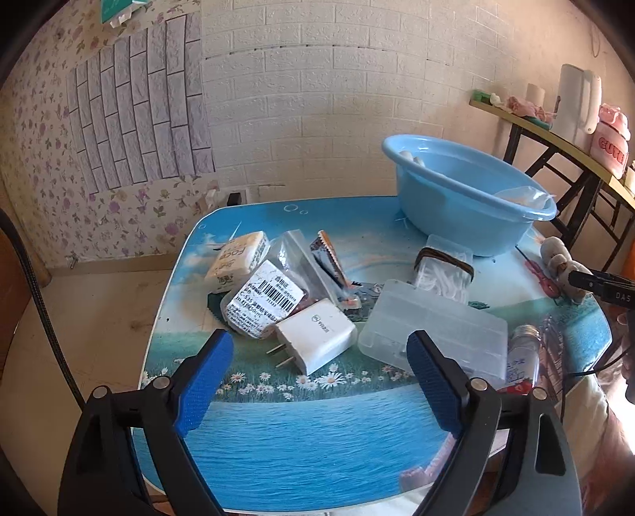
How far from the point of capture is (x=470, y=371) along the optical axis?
0.12m

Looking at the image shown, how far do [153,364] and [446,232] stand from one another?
31.2 cm

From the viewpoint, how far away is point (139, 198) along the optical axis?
74.5cm

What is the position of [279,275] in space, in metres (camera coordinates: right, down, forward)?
(-0.027, 0.007, 0.164)

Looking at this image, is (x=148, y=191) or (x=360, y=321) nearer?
(x=360, y=321)

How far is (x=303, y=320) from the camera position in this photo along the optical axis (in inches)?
6.43

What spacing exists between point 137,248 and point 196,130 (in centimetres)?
64.4

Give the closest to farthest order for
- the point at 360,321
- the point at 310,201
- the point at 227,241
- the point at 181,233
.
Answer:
the point at 360,321, the point at 227,241, the point at 310,201, the point at 181,233

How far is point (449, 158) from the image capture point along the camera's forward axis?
34.4 cm

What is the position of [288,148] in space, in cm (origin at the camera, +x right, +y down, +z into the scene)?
(-9.8, -37.1, 70.8)

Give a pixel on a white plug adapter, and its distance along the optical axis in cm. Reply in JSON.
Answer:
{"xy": [317, 336], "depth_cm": 15.4}

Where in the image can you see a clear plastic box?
[434, 328]

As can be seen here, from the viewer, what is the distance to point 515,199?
0.22 m

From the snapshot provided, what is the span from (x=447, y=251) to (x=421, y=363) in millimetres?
150

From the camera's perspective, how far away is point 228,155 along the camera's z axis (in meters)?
0.70

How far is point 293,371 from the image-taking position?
0.16 meters

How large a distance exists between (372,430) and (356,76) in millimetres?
791

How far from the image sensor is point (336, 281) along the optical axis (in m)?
0.19

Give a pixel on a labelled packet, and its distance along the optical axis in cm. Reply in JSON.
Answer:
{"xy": [263, 301], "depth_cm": 16.2}

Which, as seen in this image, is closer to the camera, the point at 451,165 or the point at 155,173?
the point at 451,165

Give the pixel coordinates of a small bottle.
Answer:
(524, 353)
